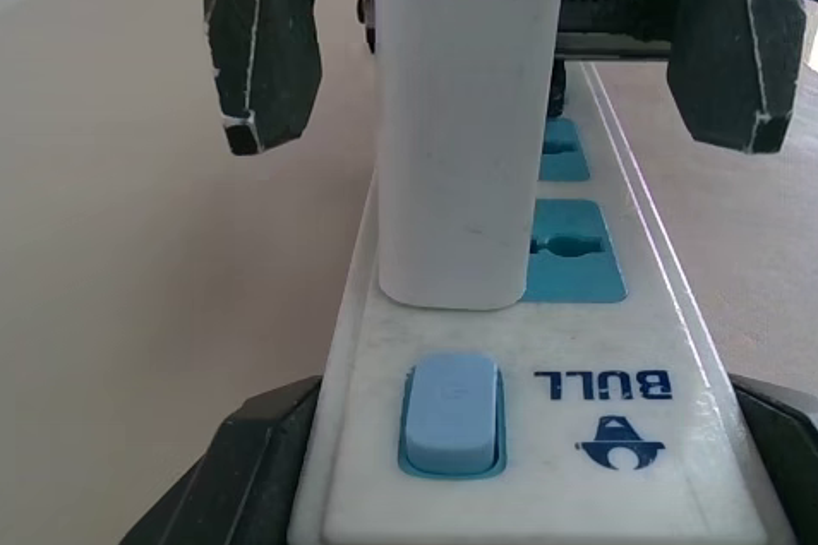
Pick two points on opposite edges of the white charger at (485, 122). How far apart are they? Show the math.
Physical size ≈ 2.2 cm
Opposite edges: (379, 122), (546, 122)
Size in the image = 546 - 379 = 167 px
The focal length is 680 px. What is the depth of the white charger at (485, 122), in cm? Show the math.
Distance = focal length * physical size / size in the image = 680 * 2.2 / 167 = 9.0 cm
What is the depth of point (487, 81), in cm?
8.3
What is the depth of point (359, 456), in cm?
8.1
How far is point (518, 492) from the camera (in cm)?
7.7
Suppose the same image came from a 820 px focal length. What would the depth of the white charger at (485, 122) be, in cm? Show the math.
Distance = focal length * physical size / size in the image = 820 * 2.2 / 167 = 10.8 cm
